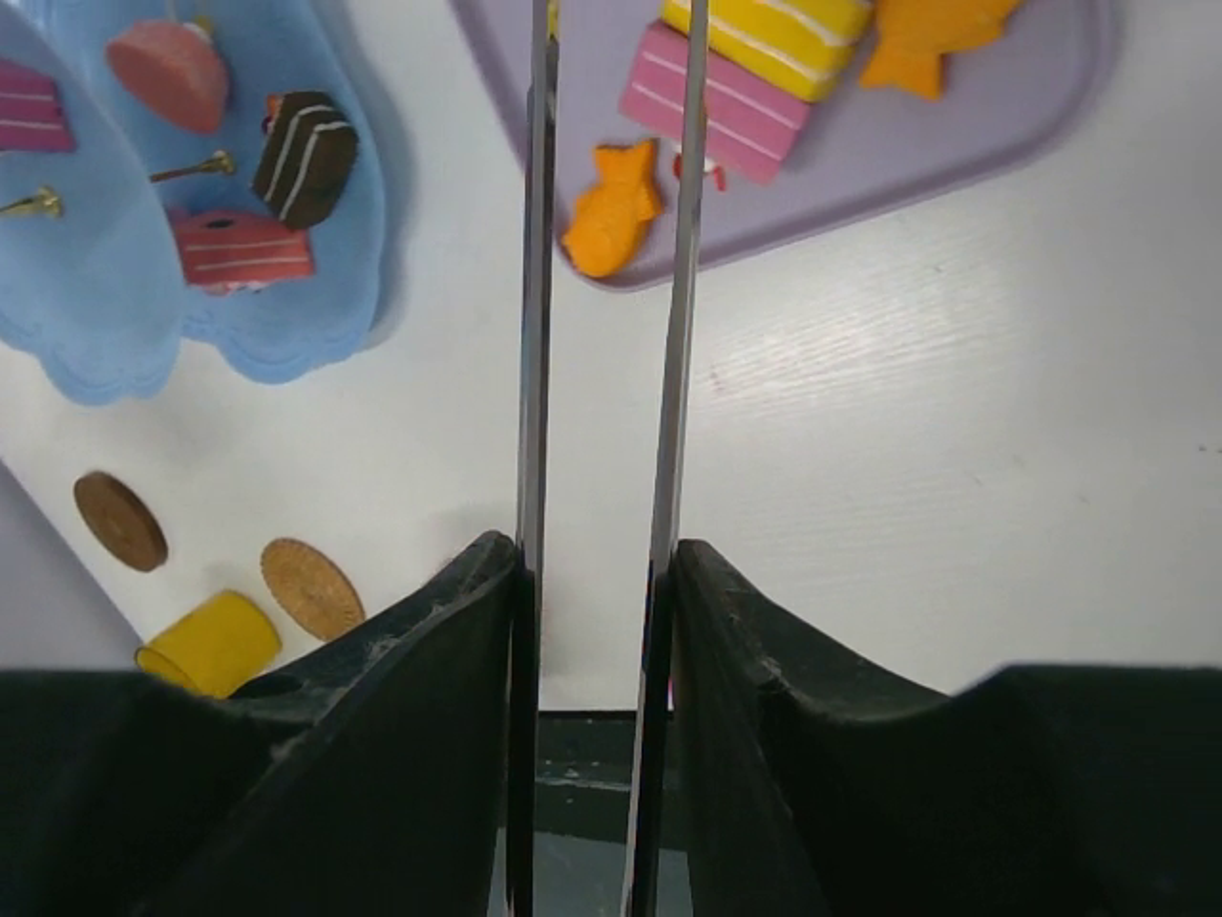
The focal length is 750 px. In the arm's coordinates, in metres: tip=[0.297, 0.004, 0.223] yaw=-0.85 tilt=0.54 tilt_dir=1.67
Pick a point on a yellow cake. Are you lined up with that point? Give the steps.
Yellow cake: pixel (795, 42)
Going straight down, the gripper lands at: (822, 254)
Error right in the picture ≈ -0.014 m
Error up in the picture ≈ 0.079 m
Picture right, in the arm's axes = (cos(yaw), sin(yaw)) = (cos(-0.85), sin(-0.85)) = (0.660, -0.751)
Picture up, in the arm's axes = (-sin(yaw), cos(yaw)) = (0.751, 0.660)
Move = error right · picture right + error up · picture up = -0.014 · (0.660, -0.751) + 0.079 · (0.751, 0.660) = (0.050, 0.063) m
Goal = tip + move = (0.297, 0.004) + (0.050, 0.063) = (0.347, 0.067) m
Distance to move = √(0.050² + 0.063²) = 0.080 m
Lined up (within 0.02 m)? 0.080 ≥ 0.02, so no
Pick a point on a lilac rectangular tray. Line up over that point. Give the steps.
Lilac rectangular tray: pixel (875, 151)
Going straight down, the gripper lands at: (822, 254)
Error right in the picture ≈ 0.014 m
Error up in the picture ≈ 0.042 m
Picture right, in the arm's axes = (cos(yaw), sin(yaw)) = (cos(-0.85), sin(-0.85)) = (0.660, -0.751)
Picture up, in the arm's axes = (-sin(yaw), cos(yaw)) = (0.751, 0.660)
Move = error right · picture right + error up · picture up = 0.014 · (0.660, -0.751) + 0.042 · (0.751, 0.660) = (0.041, 0.017) m
Goal = tip + move = (0.297, 0.004) + (0.041, 0.017) = (0.338, 0.021) m
Distance to move = √(0.041² + 0.017²) = 0.044 m
Lined up before the move (within 0.02 m)? 0.044 ≥ 0.02, so no
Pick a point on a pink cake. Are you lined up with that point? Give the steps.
Pink cake: pixel (31, 115)
Going straight down, the gripper lands at: (822, 254)
Error right in the picture ≈ -0.316 m
Error up in the picture ≈ 0.046 m
Picture right, in the arm's axes = (cos(yaw), sin(yaw)) = (cos(-0.85), sin(-0.85)) = (0.660, -0.751)
Picture up, in the arm's axes = (-sin(yaw), cos(yaw)) = (0.751, 0.660)
Move = error right · picture right + error up · picture up = -0.316 · (0.660, -0.751) + 0.046 · (0.751, 0.660) = (-0.174, 0.268) m
Goal = tip + move = (0.297, 0.004) + (-0.174, 0.268) = (0.123, 0.272) m
Distance to move = √((-0.174)² + 0.268²) = 0.320 m
Lined up (within 0.02 m)? 0.320 ≥ 0.02, so no
